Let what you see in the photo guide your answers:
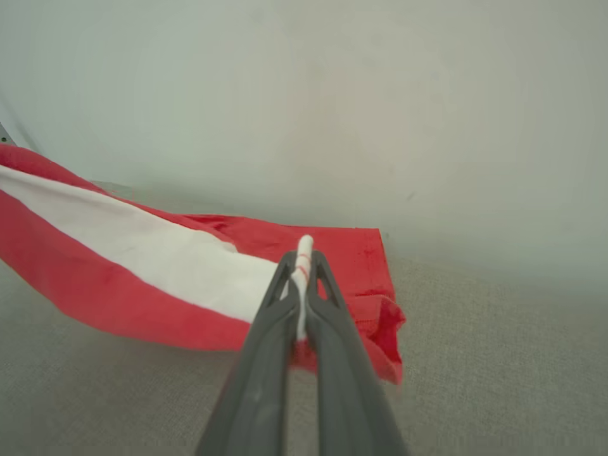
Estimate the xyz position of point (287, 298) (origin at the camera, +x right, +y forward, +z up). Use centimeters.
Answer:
(-0.4, 8.1, -1.8)

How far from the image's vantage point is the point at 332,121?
1.332 feet

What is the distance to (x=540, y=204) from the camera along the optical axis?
34.6 cm

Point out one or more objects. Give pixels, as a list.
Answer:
- garment [150, 259]

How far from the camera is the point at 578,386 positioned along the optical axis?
0.215 m

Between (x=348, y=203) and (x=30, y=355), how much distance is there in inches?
15.81

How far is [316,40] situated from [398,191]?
21.3 centimetres

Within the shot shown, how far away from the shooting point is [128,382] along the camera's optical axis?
0.244 metres

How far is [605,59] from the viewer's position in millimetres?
245

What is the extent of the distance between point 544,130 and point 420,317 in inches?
8.94

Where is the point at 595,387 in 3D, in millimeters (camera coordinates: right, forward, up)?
(213, 214, -117)

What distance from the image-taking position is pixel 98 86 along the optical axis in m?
0.586

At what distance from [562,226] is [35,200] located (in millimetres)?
484

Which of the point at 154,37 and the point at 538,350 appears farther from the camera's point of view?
the point at 154,37

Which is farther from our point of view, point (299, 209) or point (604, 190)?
point (299, 209)

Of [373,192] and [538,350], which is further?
[373,192]

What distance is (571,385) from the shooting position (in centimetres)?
21.6

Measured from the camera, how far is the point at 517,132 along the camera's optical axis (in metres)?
0.313
